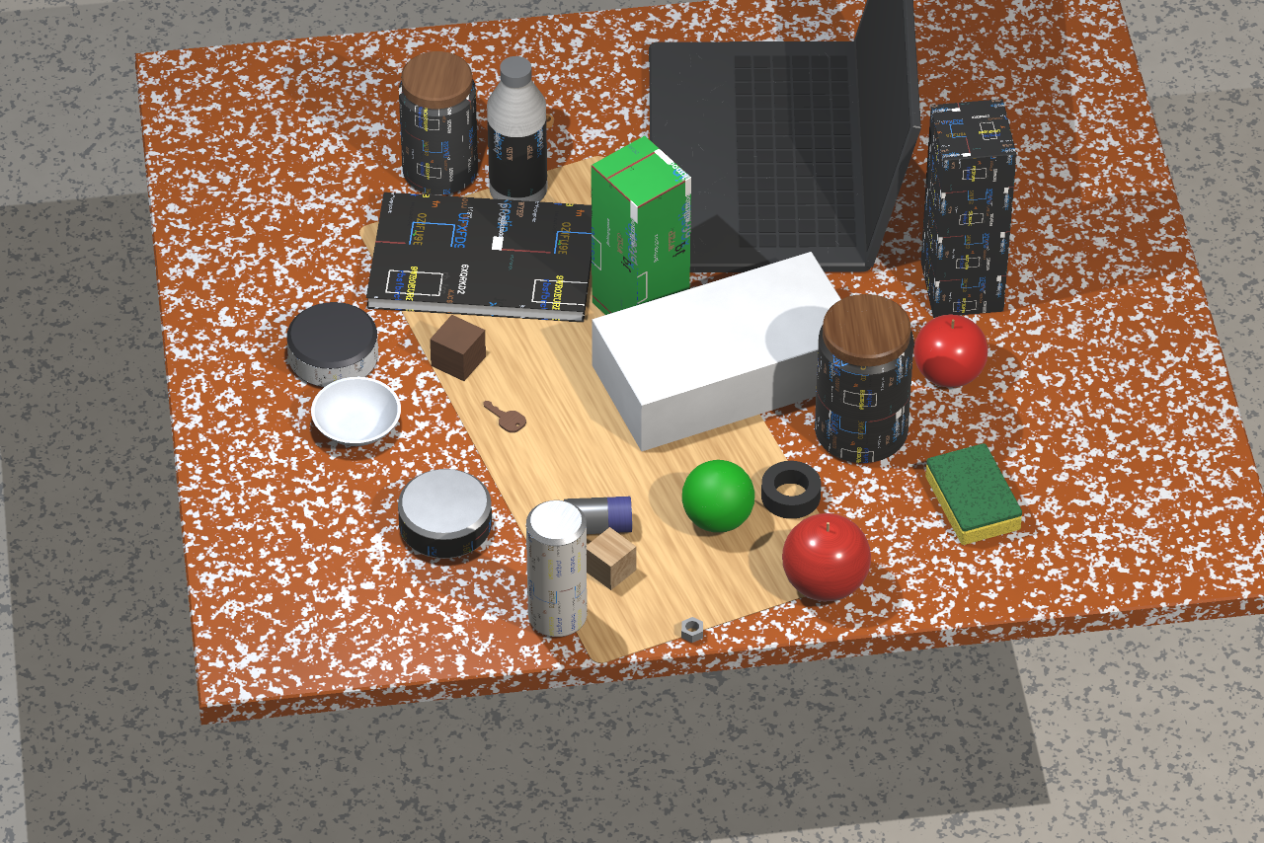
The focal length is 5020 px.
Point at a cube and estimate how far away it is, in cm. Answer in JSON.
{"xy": [457, 347], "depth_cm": 468.8}
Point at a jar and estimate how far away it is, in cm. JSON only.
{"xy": [864, 378], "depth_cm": 455.0}
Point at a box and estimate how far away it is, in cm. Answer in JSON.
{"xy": [968, 207], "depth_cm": 466.0}
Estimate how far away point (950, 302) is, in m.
4.753
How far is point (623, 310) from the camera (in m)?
4.682
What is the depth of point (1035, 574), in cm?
455.4
